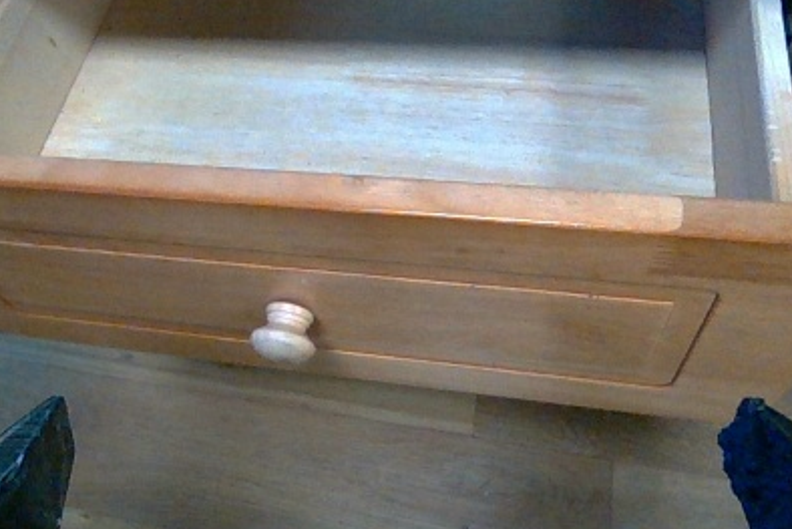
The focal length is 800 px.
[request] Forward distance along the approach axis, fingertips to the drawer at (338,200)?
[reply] 14.2 centimetres
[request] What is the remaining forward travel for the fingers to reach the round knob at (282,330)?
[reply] 16.5 centimetres
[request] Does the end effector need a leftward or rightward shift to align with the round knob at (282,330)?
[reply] left
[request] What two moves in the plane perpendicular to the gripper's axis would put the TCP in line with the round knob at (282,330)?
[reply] left 2.2 centimetres, down 10.9 centimetres
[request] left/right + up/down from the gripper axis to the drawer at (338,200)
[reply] left 0.2 centimetres, down 4.3 centimetres
